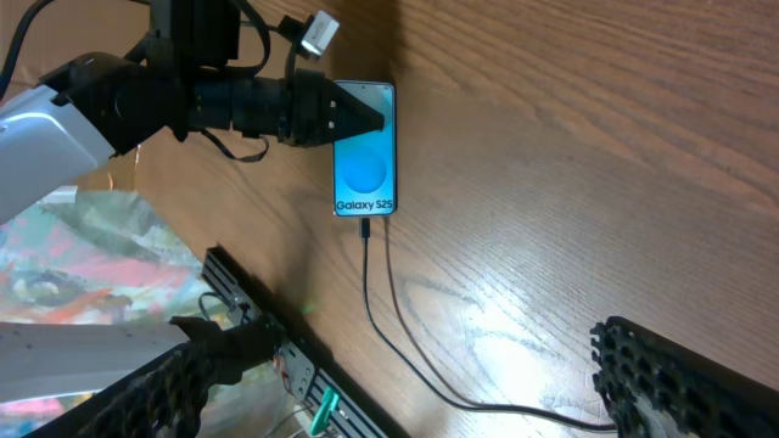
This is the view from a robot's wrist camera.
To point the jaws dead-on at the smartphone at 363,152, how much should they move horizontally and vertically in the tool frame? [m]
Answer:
0.027 metres to the left and 0.043 metres down
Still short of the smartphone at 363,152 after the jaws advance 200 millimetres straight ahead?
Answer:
yes
